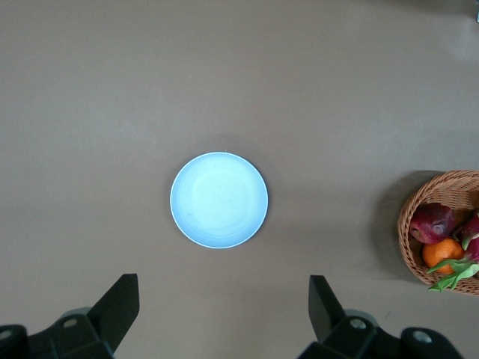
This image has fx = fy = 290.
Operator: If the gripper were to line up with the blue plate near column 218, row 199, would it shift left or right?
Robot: Left.
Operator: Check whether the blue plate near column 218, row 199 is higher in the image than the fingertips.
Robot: Yes.
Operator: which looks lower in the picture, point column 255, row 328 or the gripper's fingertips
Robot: Point column 255, row 328.
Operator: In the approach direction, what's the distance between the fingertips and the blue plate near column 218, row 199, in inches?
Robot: 17.4 inches.
